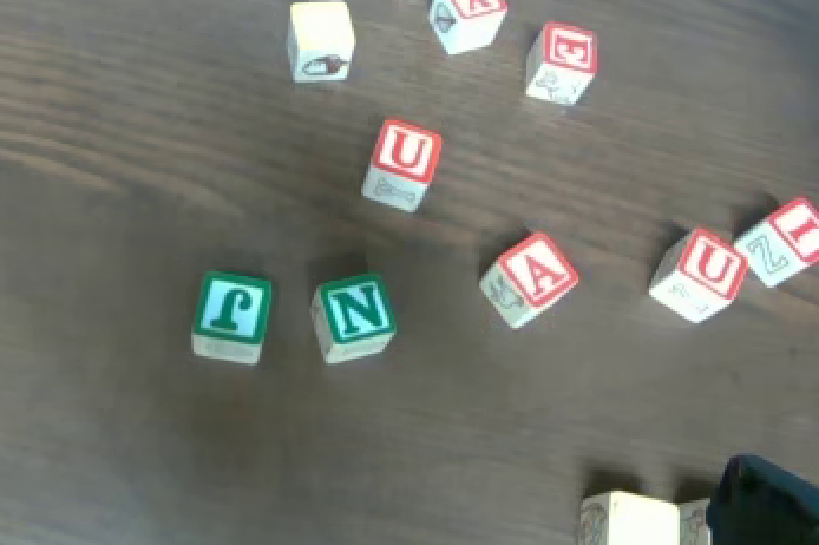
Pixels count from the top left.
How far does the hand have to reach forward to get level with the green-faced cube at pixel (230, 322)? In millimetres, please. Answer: 205 millimetres
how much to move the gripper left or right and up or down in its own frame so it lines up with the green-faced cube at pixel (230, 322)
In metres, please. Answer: left by 0.044 metres, down by 0.106 metres
